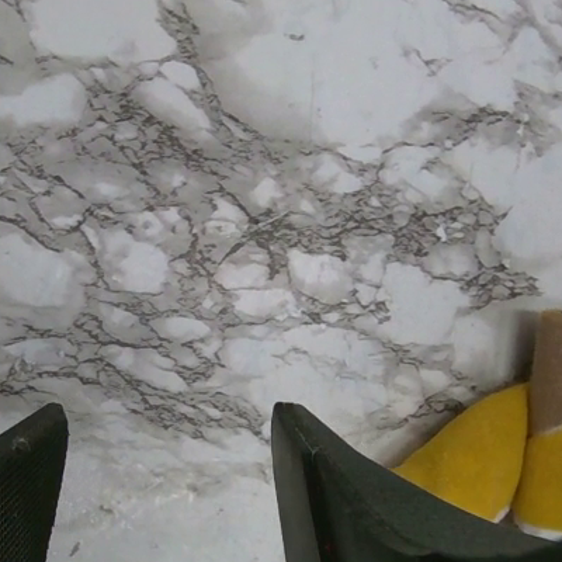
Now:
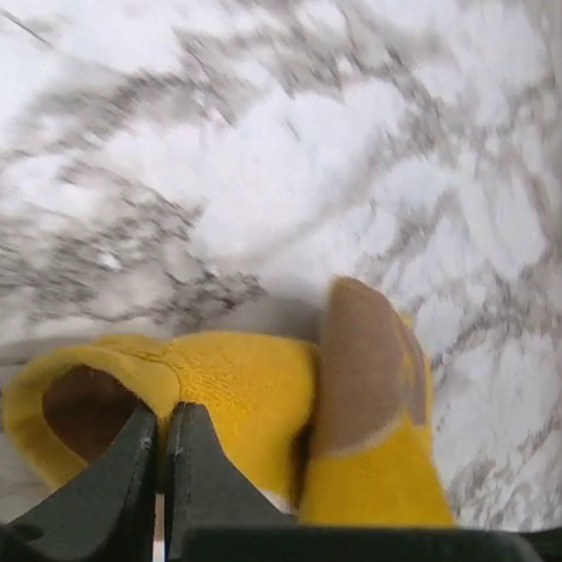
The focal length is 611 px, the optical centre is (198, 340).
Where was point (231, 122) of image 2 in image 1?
[538, 153]
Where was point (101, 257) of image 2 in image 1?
[436, 229]
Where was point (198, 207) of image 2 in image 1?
[506, 212]
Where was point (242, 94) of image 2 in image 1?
[550, 134]
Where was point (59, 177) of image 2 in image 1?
[423, 165]
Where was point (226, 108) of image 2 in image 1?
[537, 142]
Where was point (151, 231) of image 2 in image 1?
[471, 220]
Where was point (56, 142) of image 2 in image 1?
[427, 141]
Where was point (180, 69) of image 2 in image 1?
[512, 108]
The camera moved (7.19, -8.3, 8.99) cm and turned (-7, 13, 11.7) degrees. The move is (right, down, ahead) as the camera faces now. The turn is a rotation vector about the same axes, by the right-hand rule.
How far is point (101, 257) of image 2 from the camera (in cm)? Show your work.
In image 1: (436, 229)
Lens distortion: small
Without the rotation = (436, 229) rotated by (7, -13, -11.7) degrees = (259, 127)
Shift in x = 259 - 101 = 158 px
Pixels from centre = 259 - 198 = 61 px
Depth = (focal length × move right - pixels from centre × move ahead) / shift = (611 × 7.19 - 61 × 8.99) / 158 = (4393.09 - 548.39) / 158 = 3844.7 / 158 = 24.3 cm
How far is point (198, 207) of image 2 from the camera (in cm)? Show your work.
In image 1: (506, 212)
Lens distortion: small
Without the rotation = (506, 212) rotated by (7, -13, -11.7) degrees = (319, 101)
Shift in x = 319 - 198 = 121 px
Pixels from centre = 319 - 198 = 121 px
Depth = (focal length × move right - pixels from centre × move ahead) / shift = (611 × 7.19 - 121 × 8.99) / 121 = (4393.09 - 1087.79) / 121 = 3305.3 / 121 = 27.3 cm
